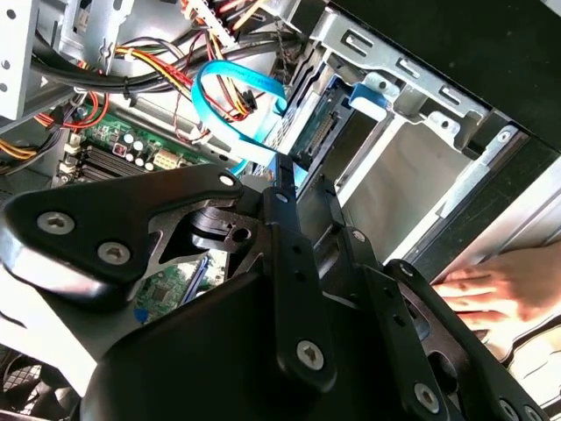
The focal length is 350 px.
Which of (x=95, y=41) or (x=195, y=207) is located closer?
(x=195, y=207)

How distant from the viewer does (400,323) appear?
8.6cm

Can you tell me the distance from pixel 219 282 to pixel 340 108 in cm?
28.8

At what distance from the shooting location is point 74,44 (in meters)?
0.226

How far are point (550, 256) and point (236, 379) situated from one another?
45.3cm

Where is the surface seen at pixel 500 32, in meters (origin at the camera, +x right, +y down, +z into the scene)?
(0.080, -0.064, 0.124)

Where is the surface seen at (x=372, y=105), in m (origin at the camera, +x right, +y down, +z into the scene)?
(0.040, -0.044, 0.148)

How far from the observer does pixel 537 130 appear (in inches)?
5.63

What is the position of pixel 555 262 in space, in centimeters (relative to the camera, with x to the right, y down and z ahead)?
(30.9, 6.0, 38.4)

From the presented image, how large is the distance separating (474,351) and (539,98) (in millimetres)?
106

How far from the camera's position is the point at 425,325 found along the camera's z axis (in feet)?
0.345

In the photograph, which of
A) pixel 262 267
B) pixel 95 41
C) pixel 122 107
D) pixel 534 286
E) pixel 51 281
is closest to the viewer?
pixel 51 281

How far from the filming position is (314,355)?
0.066 meters

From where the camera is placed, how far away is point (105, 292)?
66mm

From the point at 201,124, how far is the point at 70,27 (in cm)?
11.0

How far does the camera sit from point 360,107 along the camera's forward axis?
149 mm

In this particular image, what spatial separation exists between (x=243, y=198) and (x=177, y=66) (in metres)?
0.161

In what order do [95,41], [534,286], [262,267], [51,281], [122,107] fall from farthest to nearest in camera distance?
[534,286]
[122,107]
[95,41]
[262,267]
[51,281]

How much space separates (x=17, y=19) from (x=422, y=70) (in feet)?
0.514

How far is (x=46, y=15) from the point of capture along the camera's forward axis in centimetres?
25.7

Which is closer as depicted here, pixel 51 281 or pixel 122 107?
pixel 51 281

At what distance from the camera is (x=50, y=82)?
243 mm

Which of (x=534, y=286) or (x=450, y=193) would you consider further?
(x=534, y=286)
